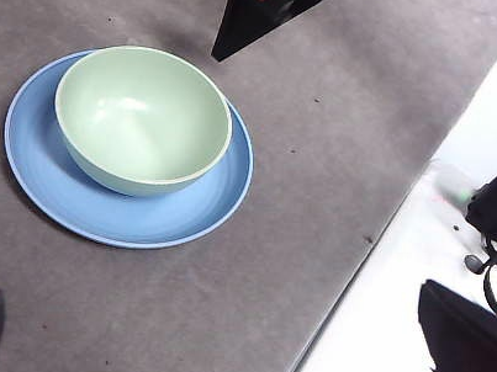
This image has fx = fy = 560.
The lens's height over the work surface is 38 centimetres.
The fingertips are 27 centimetres off the work surface.
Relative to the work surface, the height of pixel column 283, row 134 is 0 centimetres.
